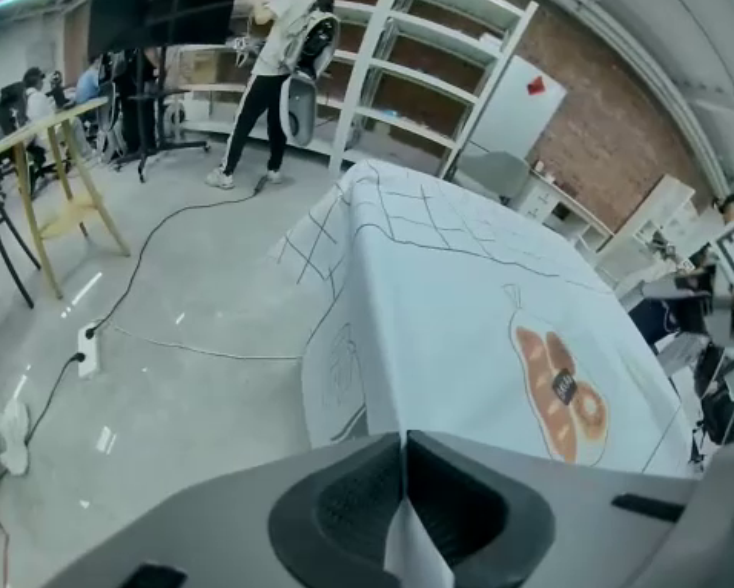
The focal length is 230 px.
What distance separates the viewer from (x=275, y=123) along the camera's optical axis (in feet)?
4.778

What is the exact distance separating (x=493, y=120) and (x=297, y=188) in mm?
1648

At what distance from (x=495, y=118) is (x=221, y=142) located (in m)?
2.571

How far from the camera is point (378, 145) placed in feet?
7.716

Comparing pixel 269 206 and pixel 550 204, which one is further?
pixel 550 204

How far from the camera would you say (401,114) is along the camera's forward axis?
6.891ft

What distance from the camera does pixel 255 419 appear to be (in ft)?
2.116

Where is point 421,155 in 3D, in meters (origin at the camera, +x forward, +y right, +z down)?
(2.335, 0.556, -1.533)

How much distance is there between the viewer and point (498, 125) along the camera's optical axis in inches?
59.93

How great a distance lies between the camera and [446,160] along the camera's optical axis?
2197 millimetres

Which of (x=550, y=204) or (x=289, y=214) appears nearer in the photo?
(x=289, y=214)

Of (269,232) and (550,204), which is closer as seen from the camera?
(269,232)

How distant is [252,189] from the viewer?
1512 mm

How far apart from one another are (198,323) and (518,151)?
2.486 m

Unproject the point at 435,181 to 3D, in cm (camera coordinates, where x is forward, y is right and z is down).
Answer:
(39.8, 12.0, -21.0)

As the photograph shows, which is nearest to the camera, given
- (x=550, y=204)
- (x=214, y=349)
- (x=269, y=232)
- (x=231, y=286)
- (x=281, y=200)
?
(x=214, y=349)

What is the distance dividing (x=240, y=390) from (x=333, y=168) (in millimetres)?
2008

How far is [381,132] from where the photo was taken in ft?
7.456

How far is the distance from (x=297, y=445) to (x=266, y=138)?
2472mm

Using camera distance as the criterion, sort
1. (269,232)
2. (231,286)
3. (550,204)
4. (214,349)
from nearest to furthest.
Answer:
1. (214,349)
2. (231,286)
3. (269,232)
4. (550,204)

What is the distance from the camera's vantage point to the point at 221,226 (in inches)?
46.63

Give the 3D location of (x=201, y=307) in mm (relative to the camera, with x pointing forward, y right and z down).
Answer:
(847, -666, 40)

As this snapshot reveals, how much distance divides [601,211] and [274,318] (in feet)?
12.023
